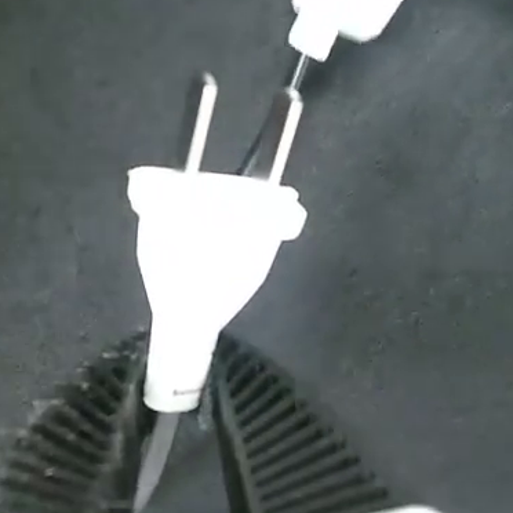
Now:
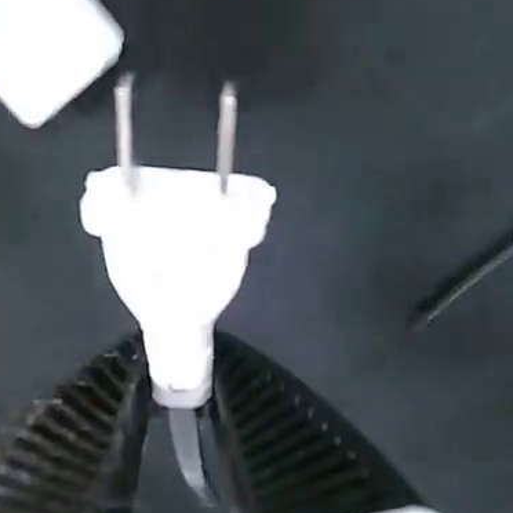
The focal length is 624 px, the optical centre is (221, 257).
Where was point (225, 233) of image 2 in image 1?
moved
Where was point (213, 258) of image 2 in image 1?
moved
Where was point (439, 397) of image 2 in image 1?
[207, 512]
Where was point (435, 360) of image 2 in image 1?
[179, 478]
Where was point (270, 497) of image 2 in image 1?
on the gripper
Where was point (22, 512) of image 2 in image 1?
on the gripper
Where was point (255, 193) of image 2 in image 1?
moved
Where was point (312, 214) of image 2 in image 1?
out of view
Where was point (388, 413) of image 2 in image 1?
out of view
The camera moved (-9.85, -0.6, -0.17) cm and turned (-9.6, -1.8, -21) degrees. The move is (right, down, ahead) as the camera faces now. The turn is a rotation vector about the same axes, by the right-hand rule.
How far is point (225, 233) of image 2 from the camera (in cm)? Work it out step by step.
Same point in image 1: it moved, so can't triangulate
Estimated depth ~ 10.2 cm
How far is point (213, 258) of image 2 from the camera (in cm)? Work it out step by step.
Same point in image 1: it moved, so can't triangulate
Estimated depth ~ 10.4 cm
